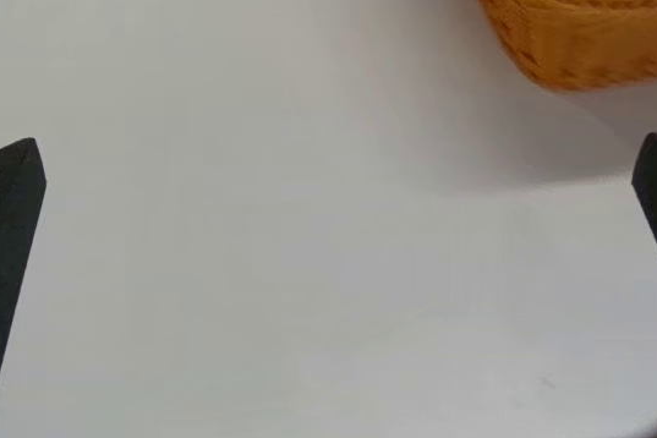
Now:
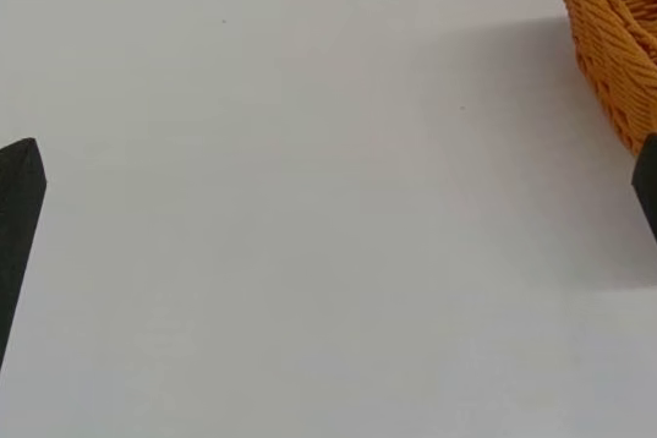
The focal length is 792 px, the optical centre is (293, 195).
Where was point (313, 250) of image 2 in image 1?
[223, 169]
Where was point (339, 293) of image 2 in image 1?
[249, 208]
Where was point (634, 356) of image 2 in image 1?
[517, 251]
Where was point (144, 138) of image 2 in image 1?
[52, 67]
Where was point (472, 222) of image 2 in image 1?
[372, 135]
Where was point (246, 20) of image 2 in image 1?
out of view
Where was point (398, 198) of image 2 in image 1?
[302, 116]
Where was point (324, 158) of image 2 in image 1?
[230, 80]
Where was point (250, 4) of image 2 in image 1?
out of view
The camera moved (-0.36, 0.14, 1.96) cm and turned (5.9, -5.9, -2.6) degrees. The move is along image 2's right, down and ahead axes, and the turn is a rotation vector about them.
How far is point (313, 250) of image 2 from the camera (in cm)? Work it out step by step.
Match in image 1: (223, 169)
Lens distortion: small
Without the rotation = (223, 169) rotated by (-5.9, 5.9, 2.6) degrees = (304, 249)
Disparity in x = 304 - 313 = -9 px, too small to triangulate
Depth ~ 37.3 cm
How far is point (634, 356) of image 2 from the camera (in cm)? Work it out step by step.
Match in image 1: (517, 251)
Lens distortion: small
Without the rotation = (517, 251) rotated by (-5.9, 5.9, 2.6) degrees = (607, 350)
Disparity in x = 607 - 634 = -27 px
Pixels from centre = 607 - 293 = 314 px
Depth = (focal length * move right - pixels from centre * move ahead) / disparity = (792 * (-0.36) - 314 * 1.96) / (-27) = (-285.12 - 615.44) / (-27) = -900.56 / (-27) = 33.4 cm
